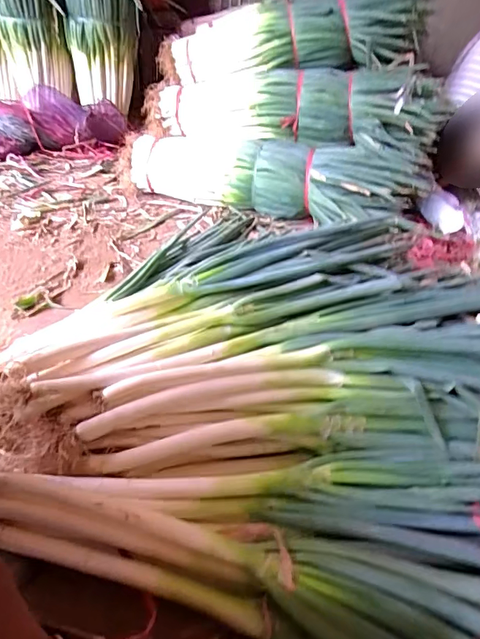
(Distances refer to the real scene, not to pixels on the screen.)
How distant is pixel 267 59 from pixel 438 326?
1210 mm

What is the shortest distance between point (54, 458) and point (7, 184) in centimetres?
123.0

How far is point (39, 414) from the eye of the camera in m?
0.541

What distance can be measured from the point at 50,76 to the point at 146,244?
5.433 feet

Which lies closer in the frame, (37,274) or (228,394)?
(228,394)

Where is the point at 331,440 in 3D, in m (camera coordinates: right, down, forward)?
(0.124, 0.164, 0.582)

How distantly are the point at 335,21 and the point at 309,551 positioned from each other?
151.2 cm

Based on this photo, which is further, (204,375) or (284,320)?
(284,320)

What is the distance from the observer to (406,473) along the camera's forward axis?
21.49 inches

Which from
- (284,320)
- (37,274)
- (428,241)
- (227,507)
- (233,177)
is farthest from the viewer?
(233,177)

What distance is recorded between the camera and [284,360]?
59.7cm

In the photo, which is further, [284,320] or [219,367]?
[284,320]

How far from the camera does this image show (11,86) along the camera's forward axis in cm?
217.9

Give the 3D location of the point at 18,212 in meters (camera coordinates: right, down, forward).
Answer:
(-0.645, -0.312, 1.246)

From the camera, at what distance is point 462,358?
597 millimetres

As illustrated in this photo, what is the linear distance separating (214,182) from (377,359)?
93.7cm

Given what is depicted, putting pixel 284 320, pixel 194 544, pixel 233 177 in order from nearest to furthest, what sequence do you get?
pixel 194 544 < pixel 284 320 < pixel 233 177

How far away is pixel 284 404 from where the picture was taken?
0.611m

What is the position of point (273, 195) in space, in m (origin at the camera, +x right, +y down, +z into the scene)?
(0.101, -0.371, 1.284)

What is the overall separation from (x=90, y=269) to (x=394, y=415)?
2.554 ft

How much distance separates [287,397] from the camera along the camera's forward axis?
0.605 m

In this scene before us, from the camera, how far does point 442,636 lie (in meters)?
0.413

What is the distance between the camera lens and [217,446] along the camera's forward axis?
1.905 feet
